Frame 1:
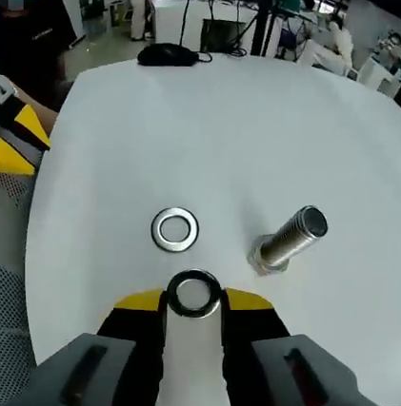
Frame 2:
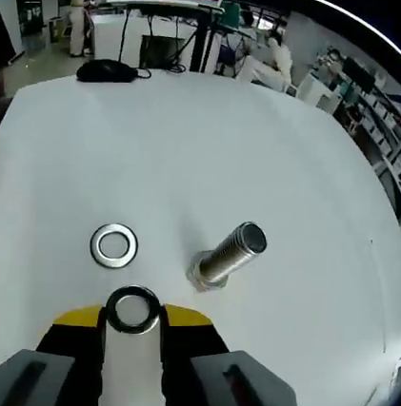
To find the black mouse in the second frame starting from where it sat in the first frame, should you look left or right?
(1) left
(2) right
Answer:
1
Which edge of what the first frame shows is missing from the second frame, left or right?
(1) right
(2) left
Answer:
2
